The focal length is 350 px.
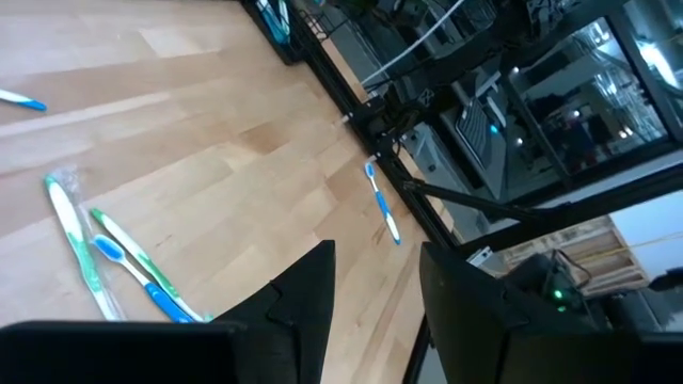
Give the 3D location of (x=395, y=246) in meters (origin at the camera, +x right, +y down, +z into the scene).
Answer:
(0.103, 0.105, 0.707)

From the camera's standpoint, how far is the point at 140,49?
45.9 cm

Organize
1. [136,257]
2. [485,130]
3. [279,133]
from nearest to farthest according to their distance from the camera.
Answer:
[136,257], [279,133], [485,130]

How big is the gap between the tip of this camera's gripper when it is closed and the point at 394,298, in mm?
554

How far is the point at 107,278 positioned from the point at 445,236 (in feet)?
2.337

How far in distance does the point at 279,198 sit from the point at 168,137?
0.175 m

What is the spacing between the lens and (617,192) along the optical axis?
0.623 metres

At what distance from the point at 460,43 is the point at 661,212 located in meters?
3.169

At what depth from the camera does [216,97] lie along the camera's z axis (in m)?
0.522

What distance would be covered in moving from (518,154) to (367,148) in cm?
317.9

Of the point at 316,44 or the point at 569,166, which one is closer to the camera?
the point at 316,44

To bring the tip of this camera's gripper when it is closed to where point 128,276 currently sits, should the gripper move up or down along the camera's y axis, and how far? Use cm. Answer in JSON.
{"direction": "down", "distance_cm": 6.1}

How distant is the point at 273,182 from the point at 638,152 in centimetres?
360.4

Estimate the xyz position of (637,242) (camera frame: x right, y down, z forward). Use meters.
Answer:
(2.488, 0.402, 2.900)

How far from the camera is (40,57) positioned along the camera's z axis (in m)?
0.363

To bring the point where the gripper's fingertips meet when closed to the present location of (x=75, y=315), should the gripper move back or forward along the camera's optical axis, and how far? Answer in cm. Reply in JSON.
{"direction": "forward", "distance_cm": 18.6}

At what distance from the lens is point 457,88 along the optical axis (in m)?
1.079

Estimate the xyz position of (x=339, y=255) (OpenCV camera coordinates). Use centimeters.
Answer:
(-0.8, 10.0, 57.6)

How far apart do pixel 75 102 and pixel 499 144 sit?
1484 mm

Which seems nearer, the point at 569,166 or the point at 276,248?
the point at 276,248

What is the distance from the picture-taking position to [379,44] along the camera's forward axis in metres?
3.266

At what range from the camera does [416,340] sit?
63.1 centimetres

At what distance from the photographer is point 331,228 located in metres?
0.589

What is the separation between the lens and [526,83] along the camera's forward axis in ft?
10.642

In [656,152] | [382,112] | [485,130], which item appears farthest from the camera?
[656,152]

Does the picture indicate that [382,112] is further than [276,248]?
Yes

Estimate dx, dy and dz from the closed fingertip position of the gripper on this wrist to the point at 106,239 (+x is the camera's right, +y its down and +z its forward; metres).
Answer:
(-0.241, 0.024, 0.221)
